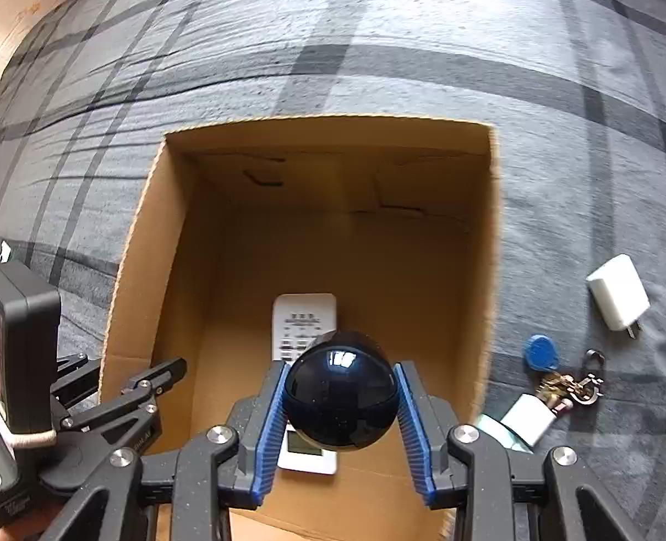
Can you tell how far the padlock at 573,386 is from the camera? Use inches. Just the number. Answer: 8.1
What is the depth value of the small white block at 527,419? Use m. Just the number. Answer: 0.195
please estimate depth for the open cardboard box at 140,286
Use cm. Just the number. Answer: 19.9
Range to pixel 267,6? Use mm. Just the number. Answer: 385
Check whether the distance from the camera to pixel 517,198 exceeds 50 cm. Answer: no
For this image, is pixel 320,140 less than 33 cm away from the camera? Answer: yes
